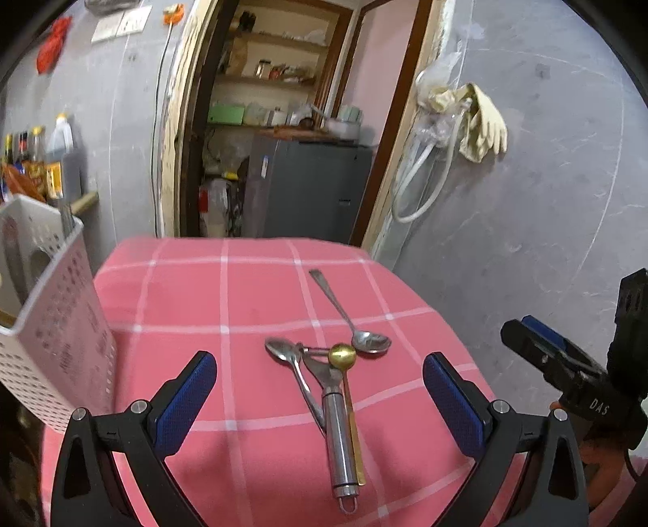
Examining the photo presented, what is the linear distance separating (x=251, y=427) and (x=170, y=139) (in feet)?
2.218

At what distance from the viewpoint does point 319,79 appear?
146.3 centimetres

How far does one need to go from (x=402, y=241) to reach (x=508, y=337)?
85.8 centimetres

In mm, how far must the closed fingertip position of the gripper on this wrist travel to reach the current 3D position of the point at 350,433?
103

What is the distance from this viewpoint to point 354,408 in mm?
208

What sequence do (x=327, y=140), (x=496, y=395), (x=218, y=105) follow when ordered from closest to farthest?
(x=496, y=395) < (x=327, y=140) < (x=218, y=105)

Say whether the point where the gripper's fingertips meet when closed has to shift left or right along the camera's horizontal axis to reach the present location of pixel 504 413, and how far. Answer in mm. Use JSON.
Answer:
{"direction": "right", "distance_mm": 63}

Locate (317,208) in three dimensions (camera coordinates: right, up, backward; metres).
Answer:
(-0.012, 0.357, -1.171)

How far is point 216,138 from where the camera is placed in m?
1.573

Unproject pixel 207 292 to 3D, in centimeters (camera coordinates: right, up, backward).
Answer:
(-13.4, -1.2, -27.8)

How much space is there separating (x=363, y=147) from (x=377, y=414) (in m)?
1.213

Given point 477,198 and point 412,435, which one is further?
point 477,198

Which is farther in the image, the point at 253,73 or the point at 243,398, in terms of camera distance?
the point at 253,73

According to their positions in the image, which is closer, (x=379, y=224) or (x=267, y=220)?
(x=379, y=224)

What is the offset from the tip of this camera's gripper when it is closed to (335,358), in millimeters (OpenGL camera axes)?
(16, -42, -115)

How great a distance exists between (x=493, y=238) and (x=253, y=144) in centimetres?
126.9

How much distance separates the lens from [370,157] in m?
1.126

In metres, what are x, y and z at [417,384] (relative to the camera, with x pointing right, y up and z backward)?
(0.103, -0.107, -0.234)

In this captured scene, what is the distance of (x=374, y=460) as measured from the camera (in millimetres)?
165

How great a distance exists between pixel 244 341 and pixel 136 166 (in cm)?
60.2

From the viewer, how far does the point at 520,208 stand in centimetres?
48.5

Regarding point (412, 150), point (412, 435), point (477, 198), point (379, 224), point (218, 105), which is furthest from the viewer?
point (218, 105)

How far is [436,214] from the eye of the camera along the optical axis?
0.781 meters

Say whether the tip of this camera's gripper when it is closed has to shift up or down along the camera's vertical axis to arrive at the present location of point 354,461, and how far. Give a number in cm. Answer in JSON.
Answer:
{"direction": "down", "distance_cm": 10.2}

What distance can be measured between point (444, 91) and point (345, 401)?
2.803 feet

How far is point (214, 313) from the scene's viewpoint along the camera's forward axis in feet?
0.862

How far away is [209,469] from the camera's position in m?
0.136
